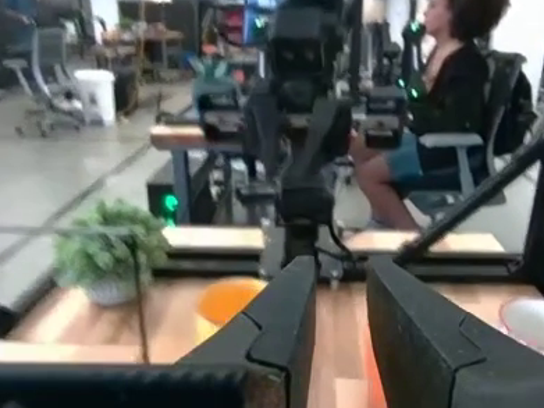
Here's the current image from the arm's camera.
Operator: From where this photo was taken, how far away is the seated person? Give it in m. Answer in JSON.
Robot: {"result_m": 1.70}
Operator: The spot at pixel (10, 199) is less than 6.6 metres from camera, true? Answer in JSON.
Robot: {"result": true}
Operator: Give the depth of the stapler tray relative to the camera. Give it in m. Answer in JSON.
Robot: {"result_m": null}
